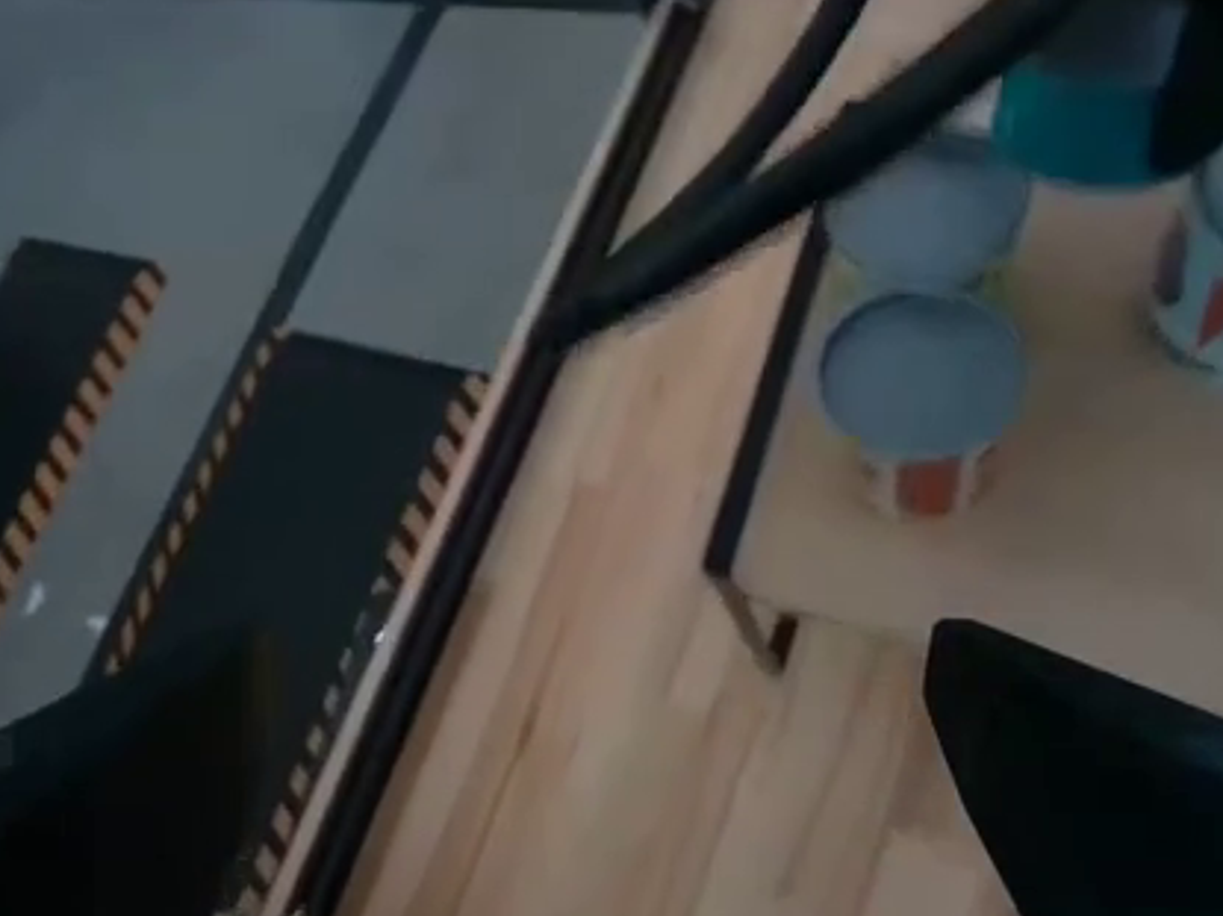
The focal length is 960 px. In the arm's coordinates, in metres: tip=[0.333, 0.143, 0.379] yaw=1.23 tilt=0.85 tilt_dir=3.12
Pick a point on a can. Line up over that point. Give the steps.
Can: pixel (920, 357)
Spot straight below the gripper: (850, 886)
Offset right in the image ≈ 0.055 m
Offset up in the image ≈ 0.146 m
Image right, in the arm's axes = (cos(yaw), sin(yaw)) = (cos(1.23), sin(1.23)) = (0.334, 0.942)
Image up, in the arm's axes = (-sin(yaw), cos(yaw)) = (-0.942, 0.334)
Move = offset right × image right + offset up × image up = 0.055 × (0.334, 0.942) + 0.146 × (-0.942, 0.334) = (-0.119, 0.101) m
Target = tip + move = (0.333, 0.143) + (-0.119, 0.101) = (0.214, 0.244) m
Distance to move = √((-0.119)² + 0.101²) = 0.156 m
Lined up before moving (within 0.02 m)? 0.156 ≥ 0.02, so no
